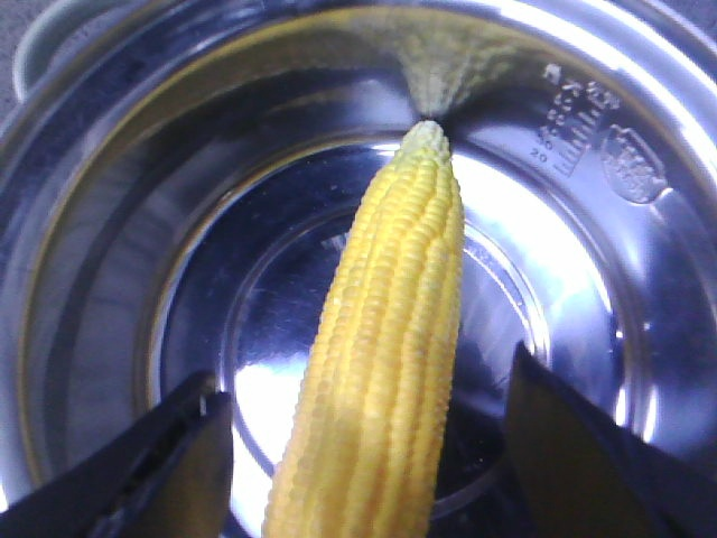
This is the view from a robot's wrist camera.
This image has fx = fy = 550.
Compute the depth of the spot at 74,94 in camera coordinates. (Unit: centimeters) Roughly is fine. 17 centimeters.
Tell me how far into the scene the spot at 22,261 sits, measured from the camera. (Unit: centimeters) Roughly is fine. 16 centimeters.
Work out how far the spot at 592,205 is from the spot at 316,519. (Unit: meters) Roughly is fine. 0.14 meters.
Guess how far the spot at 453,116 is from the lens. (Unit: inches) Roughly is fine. 9 inches.
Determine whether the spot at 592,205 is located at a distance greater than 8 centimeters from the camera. Yes.
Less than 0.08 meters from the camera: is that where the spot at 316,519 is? No.
